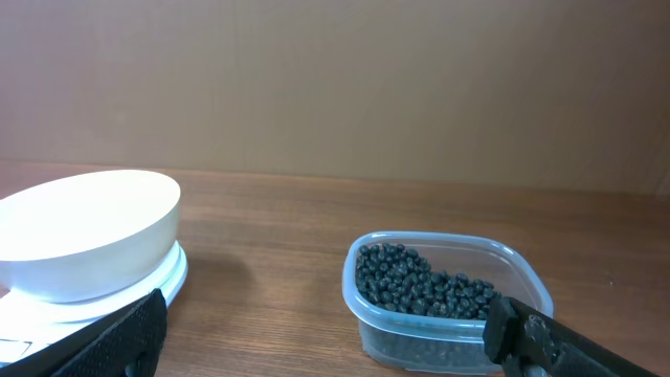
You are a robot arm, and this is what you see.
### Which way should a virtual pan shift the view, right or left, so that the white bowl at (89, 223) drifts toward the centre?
left

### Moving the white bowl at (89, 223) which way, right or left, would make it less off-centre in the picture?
right

